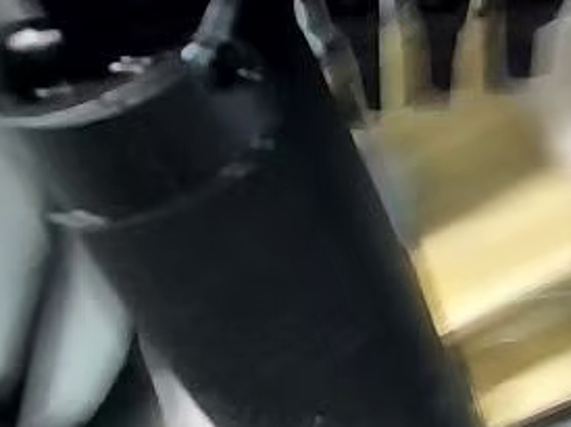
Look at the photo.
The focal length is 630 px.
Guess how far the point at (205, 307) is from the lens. Roughly 6.8cm.
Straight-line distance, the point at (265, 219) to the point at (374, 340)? Roughly 2.0cm.
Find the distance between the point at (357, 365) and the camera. Roughly 7.2cm.
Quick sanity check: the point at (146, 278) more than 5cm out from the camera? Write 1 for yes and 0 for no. 1
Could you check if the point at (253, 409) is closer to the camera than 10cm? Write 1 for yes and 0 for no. 1
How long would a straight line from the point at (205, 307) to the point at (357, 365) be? Roughly 1.9cm.
